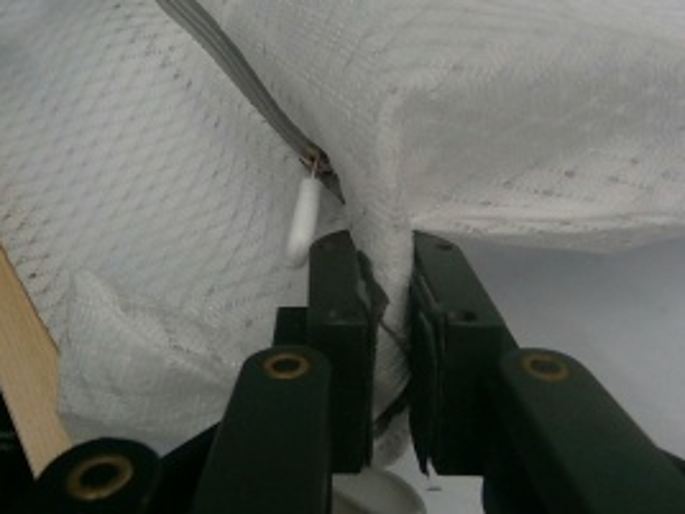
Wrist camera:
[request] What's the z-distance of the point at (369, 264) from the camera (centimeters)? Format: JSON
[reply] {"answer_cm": 10.0}
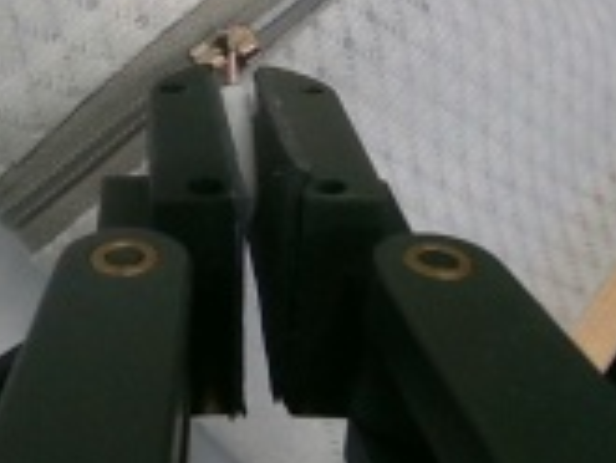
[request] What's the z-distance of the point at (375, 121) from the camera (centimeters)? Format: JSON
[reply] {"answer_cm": 16.6}
